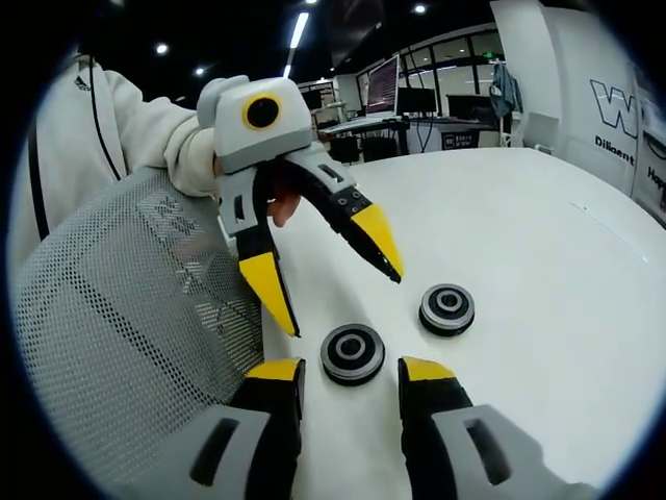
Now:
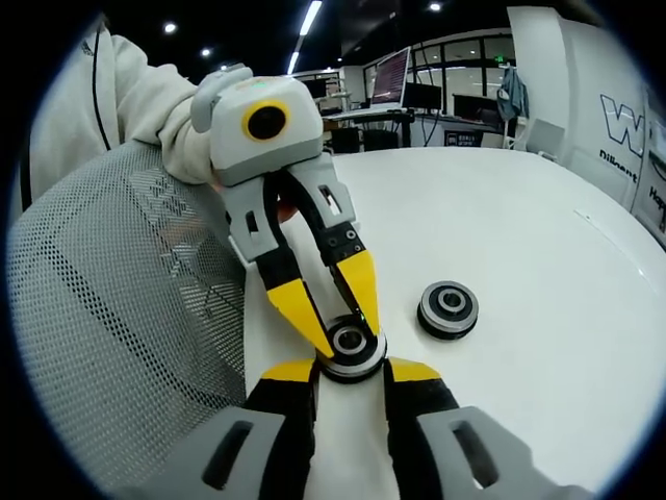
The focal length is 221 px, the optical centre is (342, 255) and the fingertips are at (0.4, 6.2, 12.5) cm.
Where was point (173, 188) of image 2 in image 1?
[180, 206]
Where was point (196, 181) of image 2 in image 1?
[201, 194]
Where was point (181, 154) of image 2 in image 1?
[185, 167]
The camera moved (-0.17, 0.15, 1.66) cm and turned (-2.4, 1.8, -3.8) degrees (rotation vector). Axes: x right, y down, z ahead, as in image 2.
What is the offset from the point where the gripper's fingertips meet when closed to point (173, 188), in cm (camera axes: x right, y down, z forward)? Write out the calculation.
Match in image 1: (180, 206)
Lens distortion: too large to triangulate
Depth ≈ 17.9 cm
Right of the camera ≈ -18.4 cm
Down from the camera ≈ -7.4 cm
Offset = (right, down, depth) − fingertips = (-18.4, -7.4, 17.9) − (0.4, 6.2, 12.5) = (-18.8, -13.6, 5.4) cm
Would closing now pinch that exact spot? no
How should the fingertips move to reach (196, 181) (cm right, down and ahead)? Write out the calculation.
Match in image 1: (201, 194)
Lens distortion: too large to triangulate
Depth ≈ 20.4 cm
Right of the camera ≈ -17.0 cm
Down from the camera ≈ -8.6 cm
Offset = (right, down, depth) − fingertips = (-17.0, -8.6, 20.4) − (0.4, 6.2, 12.5) = (-17.4, -14.8, 7.9) cm
Would closing now pinch that exact spot? no
